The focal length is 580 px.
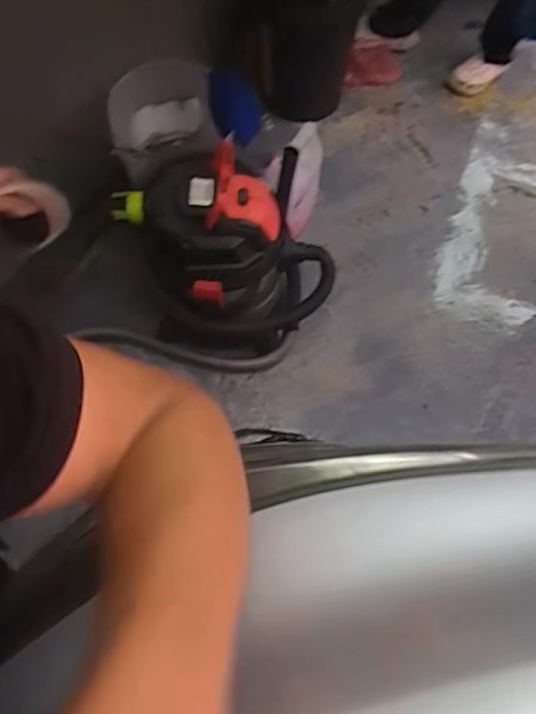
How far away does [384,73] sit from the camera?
6.633 feet

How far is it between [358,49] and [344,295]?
900mm

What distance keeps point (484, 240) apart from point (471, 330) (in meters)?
0.340

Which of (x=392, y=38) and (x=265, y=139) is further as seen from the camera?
(x=392, y=38)

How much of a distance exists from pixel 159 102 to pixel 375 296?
0.780 metres

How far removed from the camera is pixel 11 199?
33.74 inches

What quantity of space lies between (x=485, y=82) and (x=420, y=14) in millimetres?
320

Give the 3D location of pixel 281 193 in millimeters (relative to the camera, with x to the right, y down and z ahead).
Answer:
(34, -393, 1412)

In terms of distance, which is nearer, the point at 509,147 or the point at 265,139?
the point at 265,139

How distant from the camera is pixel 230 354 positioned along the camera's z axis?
1.450m

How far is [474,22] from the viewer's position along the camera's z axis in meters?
2.041

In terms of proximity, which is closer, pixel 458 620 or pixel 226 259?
pixel 458 620

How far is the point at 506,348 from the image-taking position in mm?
1585

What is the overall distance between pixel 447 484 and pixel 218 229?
859 millimetres

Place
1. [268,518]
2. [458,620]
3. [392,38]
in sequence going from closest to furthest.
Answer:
[458,620] < [268,518] < [392,38]

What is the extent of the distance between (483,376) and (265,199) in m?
0.754

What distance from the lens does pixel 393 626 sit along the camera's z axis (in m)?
0.346

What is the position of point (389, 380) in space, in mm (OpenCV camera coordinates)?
(322, 64, 1522)

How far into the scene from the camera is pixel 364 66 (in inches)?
77.92

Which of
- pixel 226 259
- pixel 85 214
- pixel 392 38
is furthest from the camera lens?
pixel 392 38

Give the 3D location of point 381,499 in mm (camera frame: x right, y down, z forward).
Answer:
(82, 104, 412)

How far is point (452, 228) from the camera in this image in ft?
5.794

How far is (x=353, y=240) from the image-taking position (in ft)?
5.480
